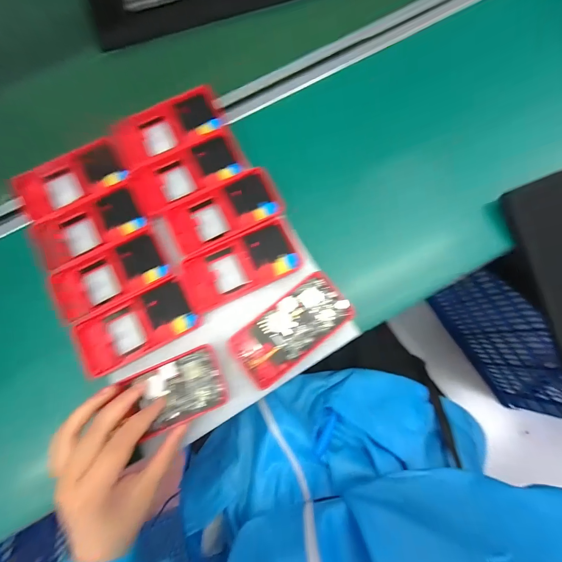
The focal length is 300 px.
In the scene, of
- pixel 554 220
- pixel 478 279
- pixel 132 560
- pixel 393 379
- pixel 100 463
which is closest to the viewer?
pixel 100 463

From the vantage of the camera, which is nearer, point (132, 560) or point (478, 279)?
point (132, 560)

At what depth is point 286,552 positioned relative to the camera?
0.729 ft

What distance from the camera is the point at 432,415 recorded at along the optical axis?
1.304ft

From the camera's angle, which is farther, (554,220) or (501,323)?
(501,323)

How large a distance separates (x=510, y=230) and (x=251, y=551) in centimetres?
39.8

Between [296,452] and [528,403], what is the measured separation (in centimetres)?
93.9

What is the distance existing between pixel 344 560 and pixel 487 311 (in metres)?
0.837

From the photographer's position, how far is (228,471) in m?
0.378

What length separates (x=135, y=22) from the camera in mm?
412

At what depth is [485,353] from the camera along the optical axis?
3.125 feet

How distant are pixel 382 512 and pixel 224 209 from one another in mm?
313

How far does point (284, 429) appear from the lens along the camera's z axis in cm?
35.8

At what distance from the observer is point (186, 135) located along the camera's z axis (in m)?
0.348

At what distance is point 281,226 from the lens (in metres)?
0.320

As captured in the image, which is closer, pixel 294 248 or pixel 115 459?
pixel 115 459

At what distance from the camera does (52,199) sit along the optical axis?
1.125ft

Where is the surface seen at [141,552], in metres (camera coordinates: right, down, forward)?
(-0.128, 0.249, 0.271)

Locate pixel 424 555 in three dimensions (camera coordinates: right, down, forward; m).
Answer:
(0.095, 0.181, 0.194)

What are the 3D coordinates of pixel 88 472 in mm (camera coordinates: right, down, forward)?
(-152, 151, 233)

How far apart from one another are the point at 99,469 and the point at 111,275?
0.609ft

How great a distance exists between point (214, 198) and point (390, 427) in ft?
1.129

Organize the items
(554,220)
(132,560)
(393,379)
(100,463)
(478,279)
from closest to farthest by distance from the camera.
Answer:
(100,463) → (132,560) → (554,220) → (393,379) → (478,279)
